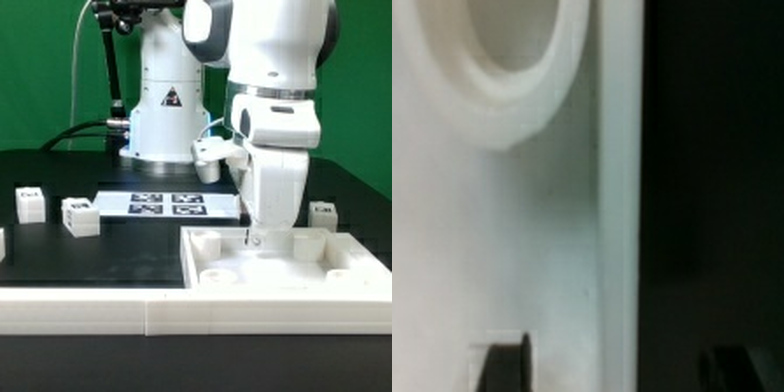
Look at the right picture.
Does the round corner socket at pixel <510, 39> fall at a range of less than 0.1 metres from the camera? yes
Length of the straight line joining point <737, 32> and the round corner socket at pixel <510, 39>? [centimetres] 5.8 centimetres
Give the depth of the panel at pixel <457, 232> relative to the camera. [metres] 0.092 metres
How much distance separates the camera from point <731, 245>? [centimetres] 9.8 centimetres
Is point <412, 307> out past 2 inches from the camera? yes
